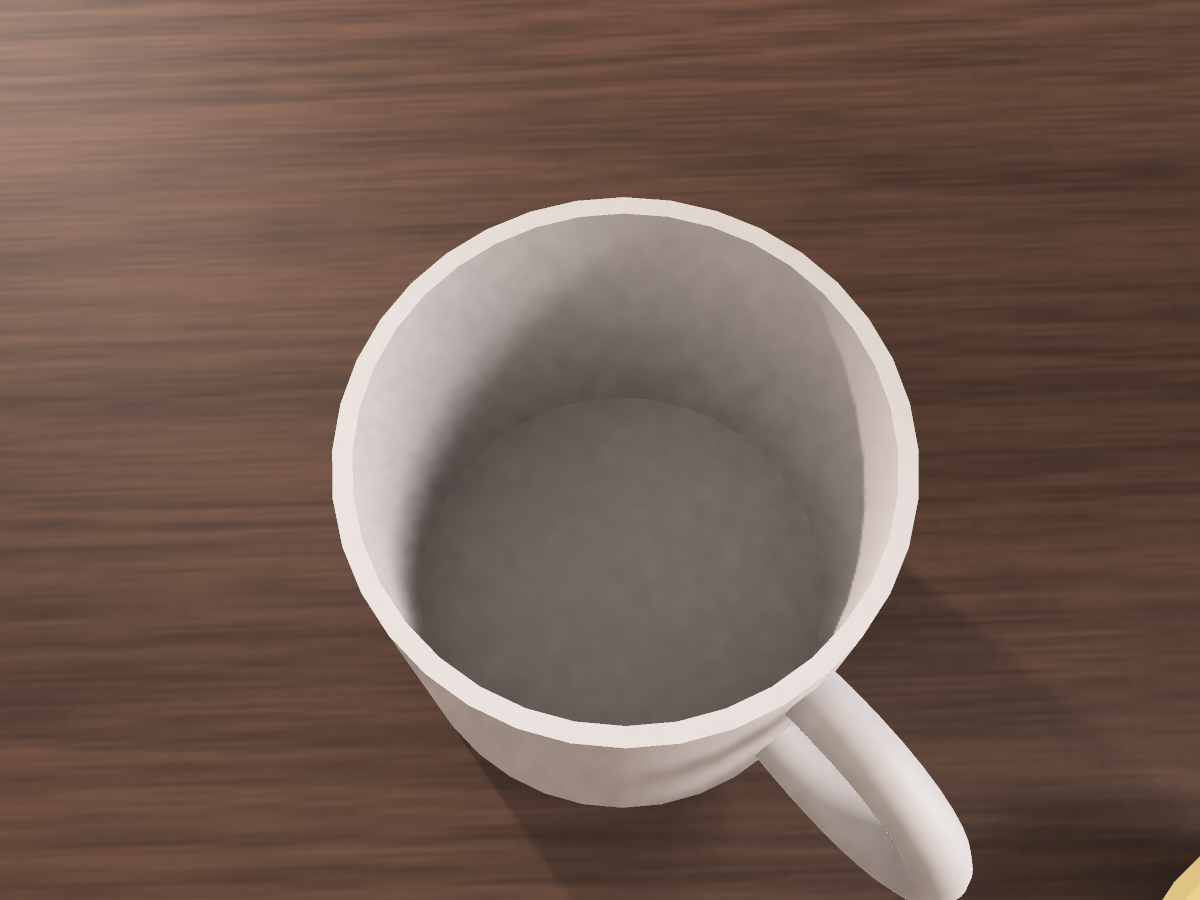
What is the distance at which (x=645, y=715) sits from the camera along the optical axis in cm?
25.3

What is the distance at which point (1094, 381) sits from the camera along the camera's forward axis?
28.2 cm

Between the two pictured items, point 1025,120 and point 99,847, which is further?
point 1025,120

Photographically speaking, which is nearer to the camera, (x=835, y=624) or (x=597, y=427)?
(x=835, y=624)

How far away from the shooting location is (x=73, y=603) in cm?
26.7

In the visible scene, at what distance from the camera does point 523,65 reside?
31.3cm

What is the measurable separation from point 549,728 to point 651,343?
94 mm

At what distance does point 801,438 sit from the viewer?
0.815 feet

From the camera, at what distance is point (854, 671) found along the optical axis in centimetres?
26.0

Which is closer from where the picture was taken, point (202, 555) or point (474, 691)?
point (474, 691)

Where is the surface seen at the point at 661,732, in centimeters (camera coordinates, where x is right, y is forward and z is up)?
(0.8, 17.9, -3.9)

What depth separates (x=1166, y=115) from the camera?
0.306 m

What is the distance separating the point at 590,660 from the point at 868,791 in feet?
0.267

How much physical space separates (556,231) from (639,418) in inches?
2.85

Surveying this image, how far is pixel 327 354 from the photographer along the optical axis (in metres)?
0.286

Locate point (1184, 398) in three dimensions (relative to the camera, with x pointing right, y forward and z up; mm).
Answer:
(125, 280, 11)

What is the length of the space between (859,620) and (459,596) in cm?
10.1
